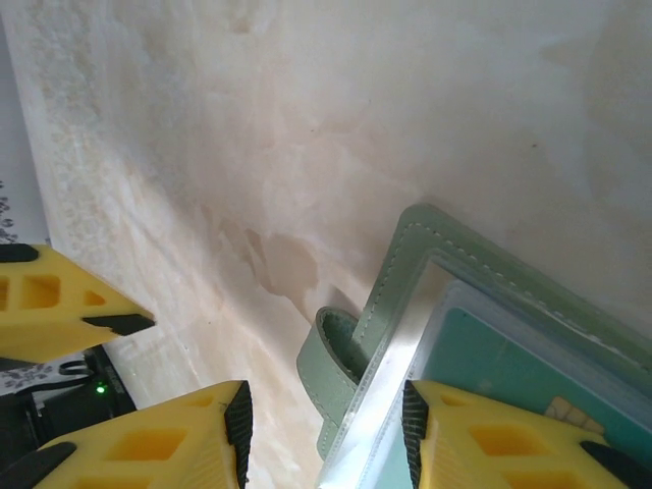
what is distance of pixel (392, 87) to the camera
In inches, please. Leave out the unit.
3.4
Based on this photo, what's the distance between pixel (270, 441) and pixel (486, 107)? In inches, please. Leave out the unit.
6.5
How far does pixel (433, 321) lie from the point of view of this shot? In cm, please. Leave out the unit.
8.9
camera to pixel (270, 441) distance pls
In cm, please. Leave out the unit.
18.0
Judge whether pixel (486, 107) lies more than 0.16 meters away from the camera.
no
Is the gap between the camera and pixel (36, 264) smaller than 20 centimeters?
yes
